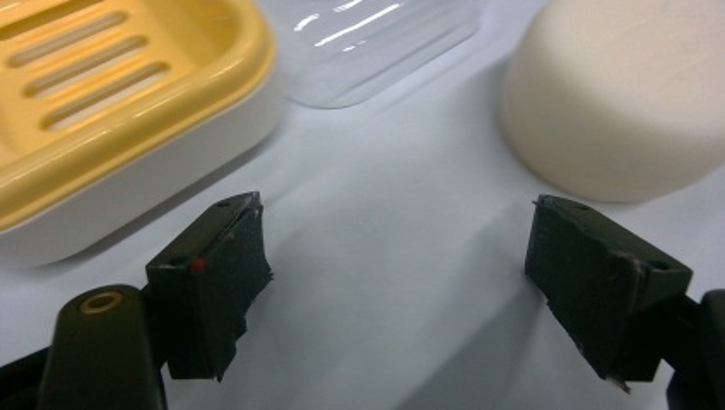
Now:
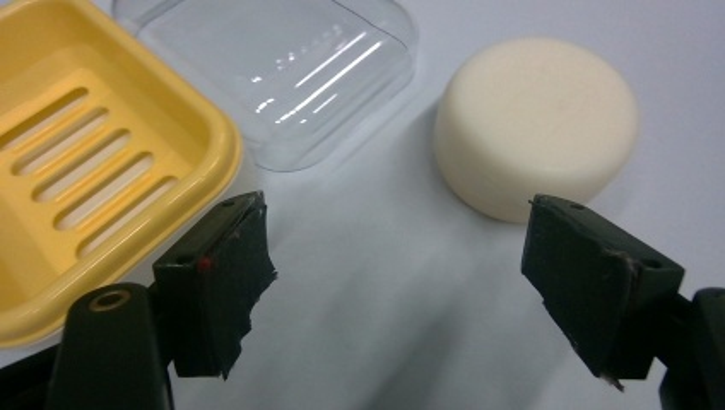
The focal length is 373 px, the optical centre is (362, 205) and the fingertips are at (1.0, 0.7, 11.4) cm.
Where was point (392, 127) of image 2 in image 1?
[450, 77]
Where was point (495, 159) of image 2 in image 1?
[592, 101]
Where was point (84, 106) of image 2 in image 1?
[103, 7]
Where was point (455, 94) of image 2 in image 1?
[546, 23]
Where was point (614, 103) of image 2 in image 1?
out of view
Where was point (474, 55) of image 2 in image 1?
out of view
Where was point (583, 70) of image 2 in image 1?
[712, 15]
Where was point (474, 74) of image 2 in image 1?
[573, 3]
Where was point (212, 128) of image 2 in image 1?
[241, 25]
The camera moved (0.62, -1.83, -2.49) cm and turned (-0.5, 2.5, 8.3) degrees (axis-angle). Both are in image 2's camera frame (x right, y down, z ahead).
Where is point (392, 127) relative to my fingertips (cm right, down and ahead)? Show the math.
Match in image 1: (450, 77)
Lens distortion: small
Without the rotation = (450, 77) rotated by (0.5, -2.5, -8.3) degrees = (414, 64)
Parallax in y = 64 - 127 = -63 px
Pixels from centre = 64 - 205 = -141 px
Depth = (focal length * move down - pixels from centre * move ahead) / parallax = (373 * (-1.83) - (-141) * (-2.49)) / (-63) = (-682.59 - 351.09) / (-63) = -1033.68 / (-63) = 16.4 cm
Right of the camera = (x - centre x) * depth / focal length = (392 - 362) * 16.4 / 373 = 1.3 cm
Down from the camera = (y - centre y) * depth / focal length = (127 - 205) * 16.4 / 373 = -3.4 cm
Offset = (right, down, depth) - fingertips = (1.3, -3.4, 16.4) - (1.0, 0.7, 11.4) = (0.3, -4.1, 5.0) cm
Is that point where the fingertips would close? no
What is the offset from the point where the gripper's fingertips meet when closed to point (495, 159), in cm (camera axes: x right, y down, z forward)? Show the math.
Match in image 1: (592, 101)
Lens distortion: small
Without the rotation = (592, 101) rotated by (0.5, -2.5, -8.3) degrees = (554, 70)
Parallax in y = 70 - 159 = -89 px
Pixels from centre = 70 - 205 = -135 px
Depth = (focal length * move down - pixels from centre * move ahead) / parallax = (373 * (-1.83) - (-135) * (-2.49)) / (-89) = (-682.59 - 336.15) / (-89) = -1018.74 / (-89) = 11.4 cm
Right of the camera = (x - centre x) * depth / focal length = (495 - 362) * 11.4 / 373 = 4.1 cm
Down from the camera = (y - centre y) * depth / focal length = (159 - 205) * 11.4 / 373 = -1.4 cm
Offset = (right, down, depth) - fingertips = (4.1, -1.4, 11.4) - (1.0, 0.7, 11.4) = (3.1, -2.1, 0.0) cm
Is that point where the fingertips would close? no
